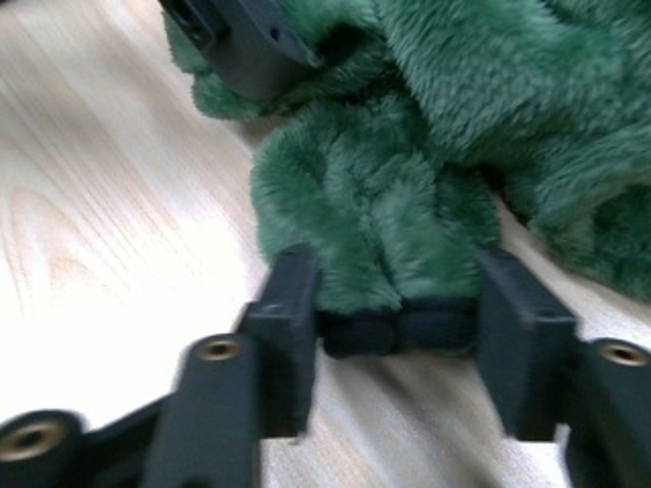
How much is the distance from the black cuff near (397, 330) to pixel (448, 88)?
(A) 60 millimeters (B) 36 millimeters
(A)
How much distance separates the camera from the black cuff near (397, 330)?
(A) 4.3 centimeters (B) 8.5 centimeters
(B)
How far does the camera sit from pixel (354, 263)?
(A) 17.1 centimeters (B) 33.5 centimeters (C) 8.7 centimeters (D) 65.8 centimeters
(C)
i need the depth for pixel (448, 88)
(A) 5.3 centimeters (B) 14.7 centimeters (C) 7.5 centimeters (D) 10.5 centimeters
(D)
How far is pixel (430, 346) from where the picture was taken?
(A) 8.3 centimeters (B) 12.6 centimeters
(A)
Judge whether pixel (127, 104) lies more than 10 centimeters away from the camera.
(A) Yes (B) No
(A)
